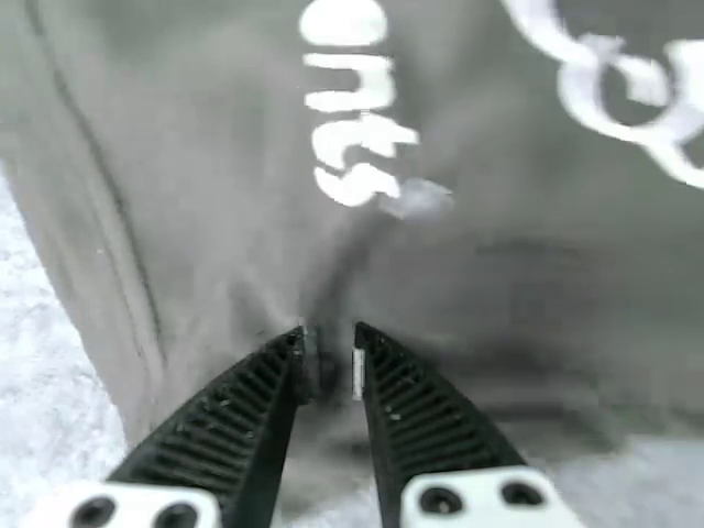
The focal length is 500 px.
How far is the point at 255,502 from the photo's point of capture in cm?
9.6

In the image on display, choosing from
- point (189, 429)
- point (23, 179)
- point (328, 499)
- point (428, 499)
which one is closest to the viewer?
point (428, 499)

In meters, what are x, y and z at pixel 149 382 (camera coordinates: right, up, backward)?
(-0.057, -0.037, -0.149)

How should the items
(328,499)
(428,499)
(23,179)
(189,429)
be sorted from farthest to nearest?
(328,499), (23,179), (189,429), (428,499)

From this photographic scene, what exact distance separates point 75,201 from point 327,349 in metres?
0.083

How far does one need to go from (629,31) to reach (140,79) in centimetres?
11.9

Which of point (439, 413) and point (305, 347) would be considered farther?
point (305, 347)

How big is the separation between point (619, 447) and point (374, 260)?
97mm

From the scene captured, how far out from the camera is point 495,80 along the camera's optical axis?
5.24 inches

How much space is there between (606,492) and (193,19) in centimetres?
18.4

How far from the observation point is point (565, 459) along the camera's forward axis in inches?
6.38

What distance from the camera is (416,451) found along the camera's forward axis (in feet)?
0.315

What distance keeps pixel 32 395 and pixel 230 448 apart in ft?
0.278

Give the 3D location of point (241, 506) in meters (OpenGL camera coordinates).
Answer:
(-0.017, -0.043, -0.086)

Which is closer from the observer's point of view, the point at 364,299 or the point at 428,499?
the point at 428,499

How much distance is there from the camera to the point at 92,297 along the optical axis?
5.48 inches

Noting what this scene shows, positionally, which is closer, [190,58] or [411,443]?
[411,443]

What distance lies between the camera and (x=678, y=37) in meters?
0.119

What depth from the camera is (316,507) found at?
173 millimetres

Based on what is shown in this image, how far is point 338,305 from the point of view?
0.507ft

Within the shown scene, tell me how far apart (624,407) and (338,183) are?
0.114 metres

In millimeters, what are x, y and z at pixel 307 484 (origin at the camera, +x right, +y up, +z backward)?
(-11, -78, -173)

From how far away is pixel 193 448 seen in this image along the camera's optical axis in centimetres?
9.7
